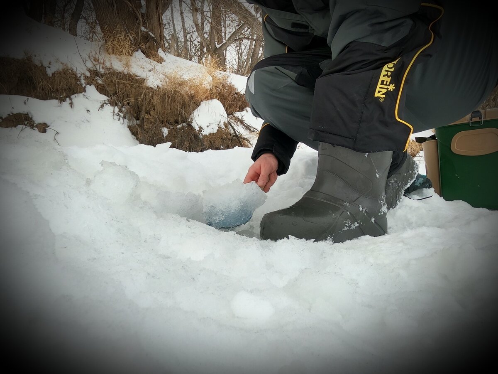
will need to grip the boot shaft at x=352, y=173, how wide is it
In inches, please. Tell me briefly.
Close to 5.8 in.
Determine the physical width of the black jacket sleeve at x=274, y=146. In inches, please. Tell me briefly.
Best guess: 5.3 in.
The gray rubber boot at x=337, y=199, length end to end? In inches, please. Tell me briefly.
That's around 12.4 in.
Ranking the black jacket sleeve at x=274, y=146 and the gray rubber boot at x=337, y=199 by distance from the camera, which comes out farther? Tell me briefly.
The black jacket sleeve sits farther back.
